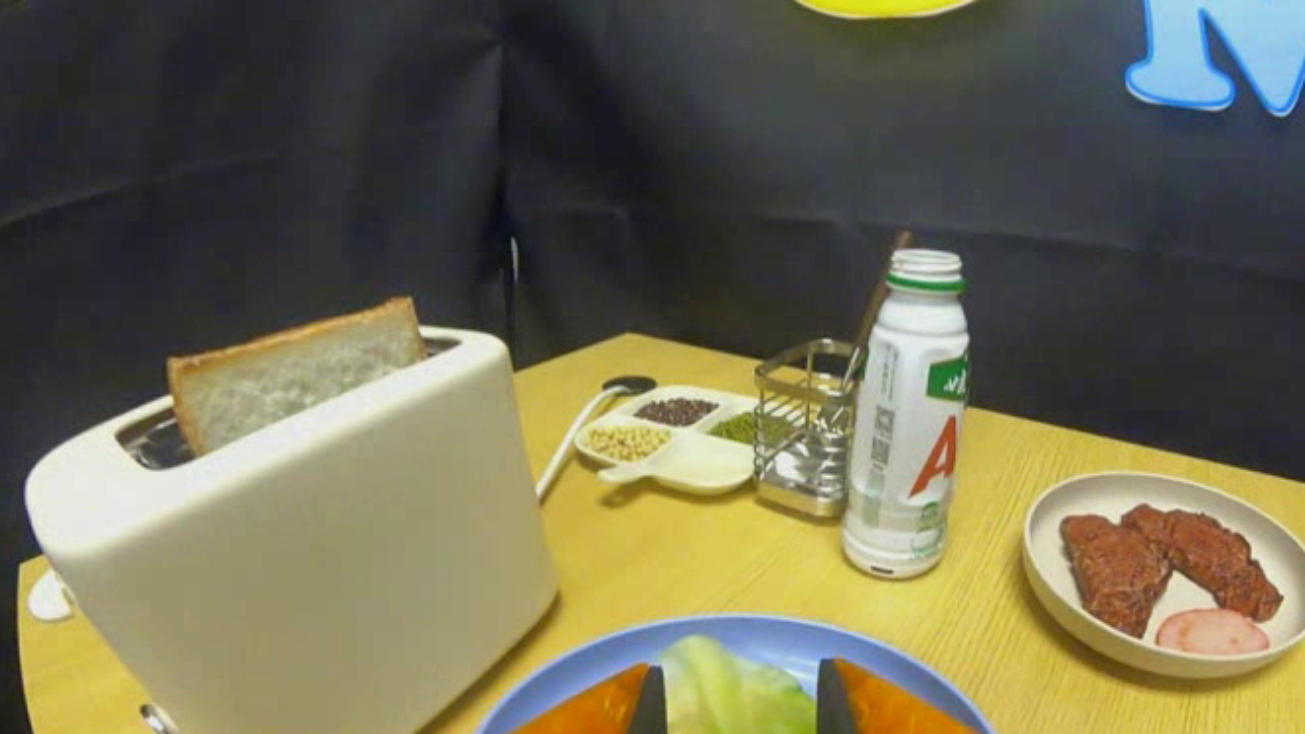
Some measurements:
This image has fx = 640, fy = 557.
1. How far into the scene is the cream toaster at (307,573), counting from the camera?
The depth is 6.6 in.
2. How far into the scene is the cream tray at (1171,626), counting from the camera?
The depth is 10.6 in.
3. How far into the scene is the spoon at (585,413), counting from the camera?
The depth is 20.9 in.
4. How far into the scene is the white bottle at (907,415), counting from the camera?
The depth is 12.5 in.
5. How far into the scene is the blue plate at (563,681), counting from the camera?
The depth is 9.6 in.
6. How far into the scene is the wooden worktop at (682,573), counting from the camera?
The depth is 14.1 in.
